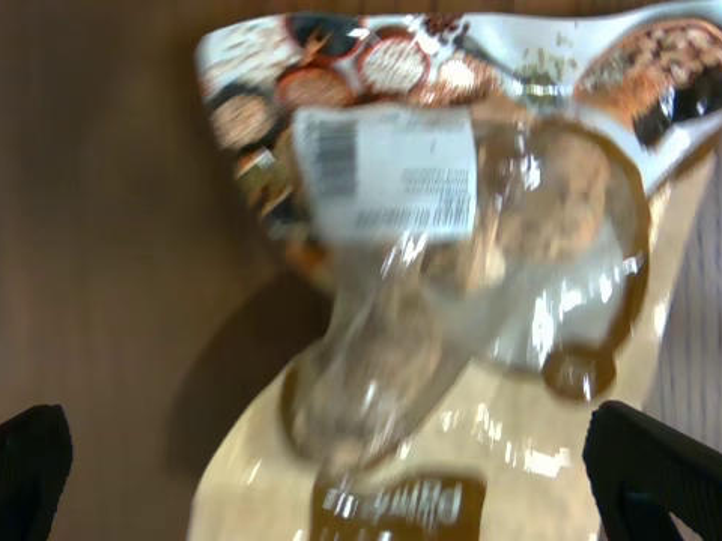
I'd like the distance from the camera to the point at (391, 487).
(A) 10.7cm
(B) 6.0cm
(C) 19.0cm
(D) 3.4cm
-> C
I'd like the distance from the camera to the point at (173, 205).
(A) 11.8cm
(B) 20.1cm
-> B
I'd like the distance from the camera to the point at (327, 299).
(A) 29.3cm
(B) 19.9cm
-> B
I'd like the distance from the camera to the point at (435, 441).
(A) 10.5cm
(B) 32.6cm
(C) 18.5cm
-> C
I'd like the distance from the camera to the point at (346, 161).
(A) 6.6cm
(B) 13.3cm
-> B
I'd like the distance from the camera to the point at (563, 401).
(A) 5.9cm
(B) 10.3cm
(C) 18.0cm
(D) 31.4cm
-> C
